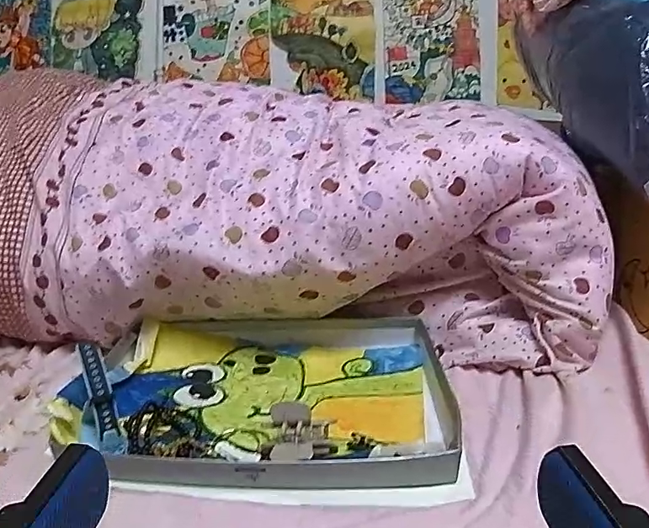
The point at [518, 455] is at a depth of 16 in.
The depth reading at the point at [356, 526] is 13 in.
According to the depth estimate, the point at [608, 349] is 21 in from the camera.
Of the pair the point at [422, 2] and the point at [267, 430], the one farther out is the point at [422, 2].
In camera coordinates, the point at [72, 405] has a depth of 17 in.
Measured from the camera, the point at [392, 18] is 47 in away.
